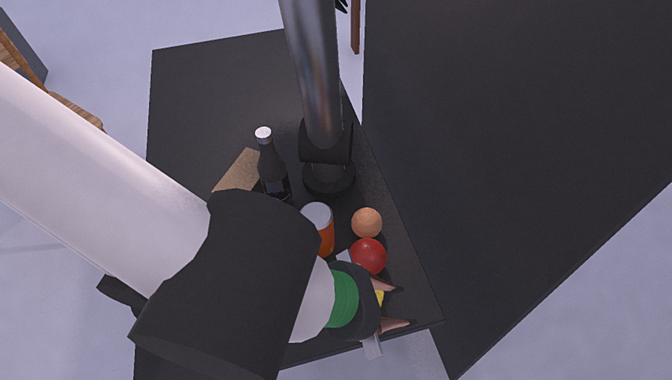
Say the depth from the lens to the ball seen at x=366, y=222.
Close to 0.788 metres.
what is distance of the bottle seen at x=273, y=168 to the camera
It's about 0.764 metres away.
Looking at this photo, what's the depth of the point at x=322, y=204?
0.745 metres, roughly.
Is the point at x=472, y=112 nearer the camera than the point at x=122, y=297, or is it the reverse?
Closer: the point at x=122, y=297
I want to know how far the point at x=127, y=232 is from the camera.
0.242 metres.
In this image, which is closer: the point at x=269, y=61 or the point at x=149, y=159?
The point at x=149, y=159 is closer to the camera.
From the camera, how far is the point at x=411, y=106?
About 1.167 metres.
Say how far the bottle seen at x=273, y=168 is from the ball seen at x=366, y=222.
0.221 metres or so.
